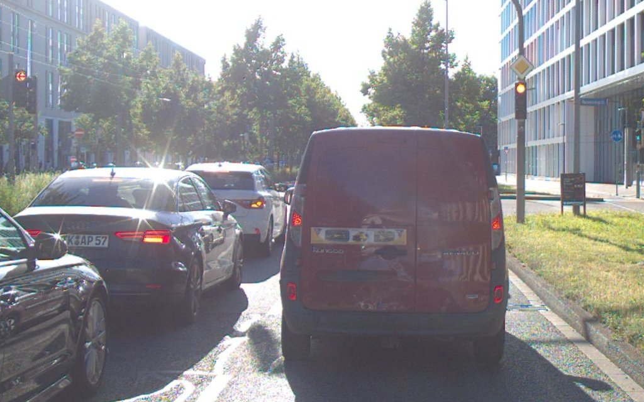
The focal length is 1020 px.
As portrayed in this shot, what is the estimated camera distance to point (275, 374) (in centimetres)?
755

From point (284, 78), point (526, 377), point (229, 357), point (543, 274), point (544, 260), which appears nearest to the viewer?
point (526, 377)

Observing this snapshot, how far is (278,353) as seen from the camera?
26.4 ft

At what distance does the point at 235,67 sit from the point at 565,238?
51.4 metres

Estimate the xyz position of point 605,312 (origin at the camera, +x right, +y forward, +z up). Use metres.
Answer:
(2.72, 9.57, -1.02)

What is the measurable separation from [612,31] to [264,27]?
2359 centimetres

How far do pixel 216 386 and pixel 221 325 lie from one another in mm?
2402

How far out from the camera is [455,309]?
295 inches

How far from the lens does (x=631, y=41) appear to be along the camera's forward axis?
199 feet

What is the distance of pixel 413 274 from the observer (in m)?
7.57

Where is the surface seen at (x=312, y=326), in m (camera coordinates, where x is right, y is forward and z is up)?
(-0.06, 7.50, -0.88)

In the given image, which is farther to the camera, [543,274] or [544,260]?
[544,260]

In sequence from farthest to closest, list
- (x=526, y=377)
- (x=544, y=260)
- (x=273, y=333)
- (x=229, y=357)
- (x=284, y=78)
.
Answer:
(x=284, y=78), (x=544, y=260), (x=273, y=333), (x=229, y=357), (x=526, y=377)

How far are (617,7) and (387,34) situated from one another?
1549 cm

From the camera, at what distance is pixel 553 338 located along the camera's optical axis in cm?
913

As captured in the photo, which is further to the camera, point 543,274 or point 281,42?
point 281,42

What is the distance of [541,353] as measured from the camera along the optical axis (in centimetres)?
841

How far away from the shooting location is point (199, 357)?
8.15 metres

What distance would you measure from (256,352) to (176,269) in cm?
124

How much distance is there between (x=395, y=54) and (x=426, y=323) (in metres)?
61.1

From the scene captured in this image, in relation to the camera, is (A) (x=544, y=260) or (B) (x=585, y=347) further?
(A) (x=544, y=260)

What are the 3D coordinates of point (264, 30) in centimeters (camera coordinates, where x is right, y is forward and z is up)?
(-391, 6955, 1110)

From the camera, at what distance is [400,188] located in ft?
24.5
